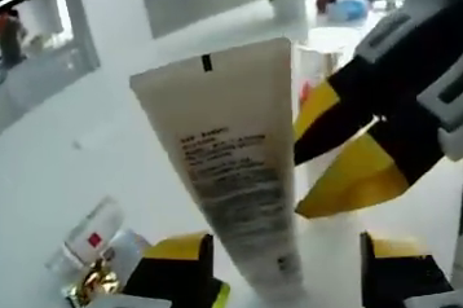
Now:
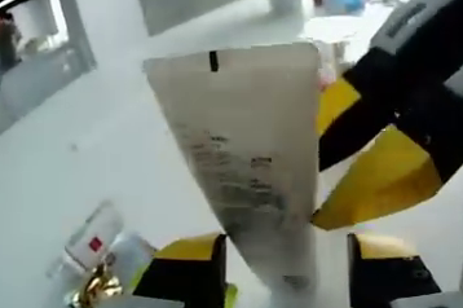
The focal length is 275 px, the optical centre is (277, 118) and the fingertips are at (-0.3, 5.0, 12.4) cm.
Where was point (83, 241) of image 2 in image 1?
[82, 236]
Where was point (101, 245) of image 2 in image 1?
[100, 240]
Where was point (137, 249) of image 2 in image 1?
[133, 245]
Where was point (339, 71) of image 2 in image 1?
[326, 78]
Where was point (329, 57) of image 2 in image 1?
[321, 67]
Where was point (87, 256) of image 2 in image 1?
[85, 251]
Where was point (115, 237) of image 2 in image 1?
[115, 232]
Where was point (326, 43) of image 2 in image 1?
[320, 53]
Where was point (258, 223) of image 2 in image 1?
[245, 224]
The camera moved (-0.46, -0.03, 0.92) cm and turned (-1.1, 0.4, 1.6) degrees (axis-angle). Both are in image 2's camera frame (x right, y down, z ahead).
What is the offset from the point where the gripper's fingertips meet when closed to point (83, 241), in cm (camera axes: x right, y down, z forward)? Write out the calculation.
Same point in image 1: (82, 236)
Lens distortion: too large to triangulate
Depth by eye ≈ 20.8 cm
Right of the camera ≈ -19.9 cm
Down from the camera ≈ 12.5 cm
From the fingertips = (right, down, depth) − fingertips = (-19.9, 12.5, 20.8) − (-0.3, 5.0, 12.4) = (-19.6, 7.5, 8.4) cm
Is that point where the fingertips would close? no
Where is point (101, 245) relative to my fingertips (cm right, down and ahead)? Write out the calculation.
Same point in image 1: (100, 240)
Lens distortion: too large to triangulate
Depth by eye ≈ 22.2 cm
Right of the camera ≈ -18.5 cm
Down from the camera ≈ 13.3 cm
From the fingertips = (right, down, depth) − fingertips = (-18.5, 13.3, 22.2) − (-0.3, 5.0, 12.4) = (-18.2, 8.3, 9.8) cm
Is that point where the fingertips would close? no
